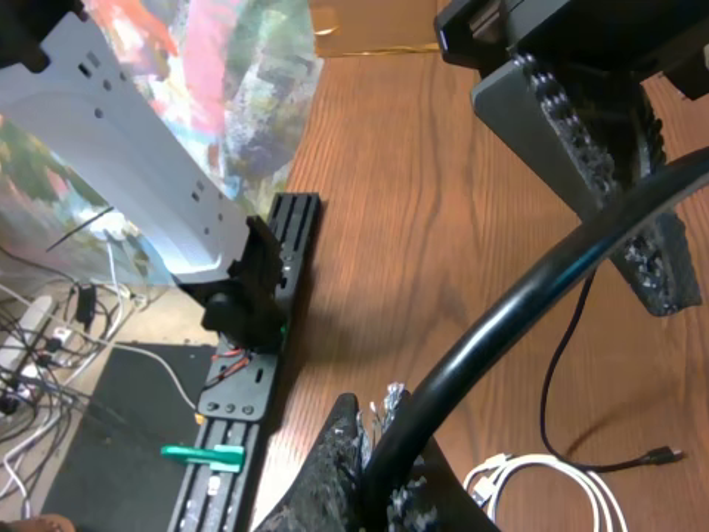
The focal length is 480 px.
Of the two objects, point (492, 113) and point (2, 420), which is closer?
point (492, 113)

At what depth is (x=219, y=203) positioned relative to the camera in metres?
0.368

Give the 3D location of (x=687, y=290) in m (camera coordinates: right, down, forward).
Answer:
(0.085, 0.006, 0.121)

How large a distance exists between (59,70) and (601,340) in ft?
1.620

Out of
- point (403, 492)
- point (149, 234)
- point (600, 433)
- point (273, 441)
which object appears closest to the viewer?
point (403, 492)

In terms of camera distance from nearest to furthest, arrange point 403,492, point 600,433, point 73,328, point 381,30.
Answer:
point 403,492 → point 600,433 → point 381,30 → point 73,328

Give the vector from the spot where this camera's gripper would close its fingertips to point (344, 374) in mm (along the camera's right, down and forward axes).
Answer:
(-11, 78, 403)

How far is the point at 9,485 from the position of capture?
135.9 cm

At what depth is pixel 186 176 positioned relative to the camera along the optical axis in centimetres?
33.6

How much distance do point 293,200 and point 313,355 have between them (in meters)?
0.217

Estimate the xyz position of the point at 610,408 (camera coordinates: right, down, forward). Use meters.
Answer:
(0.237, 0.132, 0.438)

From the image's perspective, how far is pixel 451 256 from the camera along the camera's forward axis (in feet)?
1.848

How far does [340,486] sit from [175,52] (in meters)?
1.014

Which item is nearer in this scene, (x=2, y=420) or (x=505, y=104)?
(x=505, y=104)

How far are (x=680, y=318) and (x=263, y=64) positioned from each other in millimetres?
787

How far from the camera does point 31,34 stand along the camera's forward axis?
9.31 inches

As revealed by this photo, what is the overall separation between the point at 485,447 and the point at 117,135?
38.6cm

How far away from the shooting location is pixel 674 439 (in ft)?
1.359

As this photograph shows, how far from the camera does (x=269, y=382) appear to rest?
0.476 meters

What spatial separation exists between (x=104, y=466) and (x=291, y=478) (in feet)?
3.775

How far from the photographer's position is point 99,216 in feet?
4.560

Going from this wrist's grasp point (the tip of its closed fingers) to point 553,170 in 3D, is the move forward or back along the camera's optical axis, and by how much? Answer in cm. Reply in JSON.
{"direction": "forward", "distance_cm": 2.6}

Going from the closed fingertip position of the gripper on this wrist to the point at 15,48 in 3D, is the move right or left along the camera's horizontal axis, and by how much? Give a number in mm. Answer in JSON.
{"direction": "left", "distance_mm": 165}

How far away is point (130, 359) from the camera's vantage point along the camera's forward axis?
1.519 m

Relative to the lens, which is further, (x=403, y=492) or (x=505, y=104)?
(x=505, y=104)

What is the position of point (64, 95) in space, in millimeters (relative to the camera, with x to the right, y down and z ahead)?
(-154, -91, 254)

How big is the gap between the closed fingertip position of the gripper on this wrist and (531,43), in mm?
100
